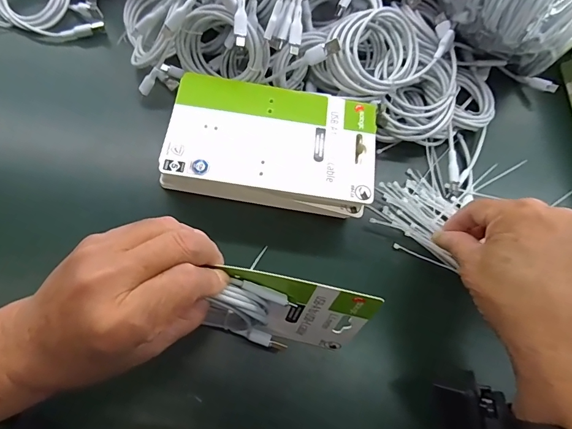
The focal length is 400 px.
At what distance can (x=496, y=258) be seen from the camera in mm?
288

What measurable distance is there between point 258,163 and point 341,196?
7.5 centimetres

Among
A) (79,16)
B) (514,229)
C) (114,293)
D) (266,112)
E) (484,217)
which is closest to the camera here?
(114,293)

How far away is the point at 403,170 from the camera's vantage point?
42.1 cm

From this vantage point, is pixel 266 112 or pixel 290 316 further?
pixel 266 112

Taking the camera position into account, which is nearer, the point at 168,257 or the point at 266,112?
the point at 168,257

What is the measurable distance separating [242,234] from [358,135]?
139 mm

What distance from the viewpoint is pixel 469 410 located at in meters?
0.291

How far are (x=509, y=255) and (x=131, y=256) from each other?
9.32 inches

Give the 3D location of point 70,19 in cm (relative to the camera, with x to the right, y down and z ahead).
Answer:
(-23.7, -21.4, 41.6)

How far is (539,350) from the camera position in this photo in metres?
0.258

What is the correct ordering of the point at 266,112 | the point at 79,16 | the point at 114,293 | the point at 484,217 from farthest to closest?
the point at 79,16
the point at 266,112
the point at 484,217
the point at 114,293

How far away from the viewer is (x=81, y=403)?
289mm

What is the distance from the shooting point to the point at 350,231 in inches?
15.33

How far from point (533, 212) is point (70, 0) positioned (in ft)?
1.566

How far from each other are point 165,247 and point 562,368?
23.7 cm

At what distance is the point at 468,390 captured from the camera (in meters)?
0.294

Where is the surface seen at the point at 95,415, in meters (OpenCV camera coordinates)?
(-0.145, 0.152, 0.294)

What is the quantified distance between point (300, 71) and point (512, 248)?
0.246m

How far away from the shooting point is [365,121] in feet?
1.218

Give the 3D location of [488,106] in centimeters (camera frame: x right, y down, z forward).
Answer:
(20.8, -11.3, 44.3)

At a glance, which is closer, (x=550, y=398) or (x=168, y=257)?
(x=168, y=257)

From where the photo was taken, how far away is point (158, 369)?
1.036 feet
